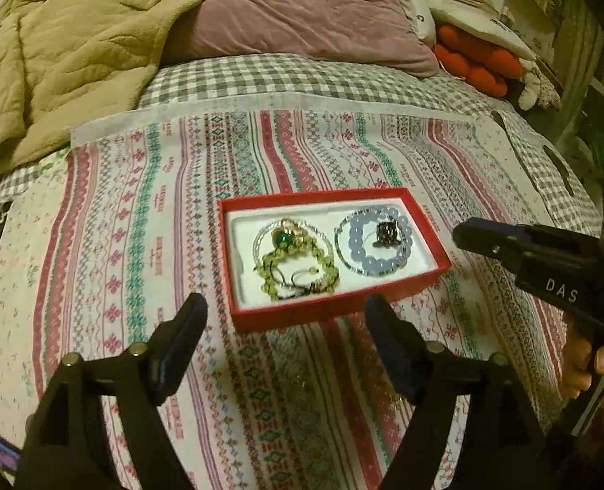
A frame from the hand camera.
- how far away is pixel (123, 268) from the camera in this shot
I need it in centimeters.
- 19.3 centimeters
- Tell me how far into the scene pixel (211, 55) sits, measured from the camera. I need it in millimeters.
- 417 millimeters
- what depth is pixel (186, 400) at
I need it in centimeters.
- 15.2 centimeters
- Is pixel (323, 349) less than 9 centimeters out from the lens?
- no
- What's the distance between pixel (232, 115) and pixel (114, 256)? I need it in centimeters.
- 23.9 centimeters
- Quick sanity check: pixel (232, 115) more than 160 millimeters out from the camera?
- yes
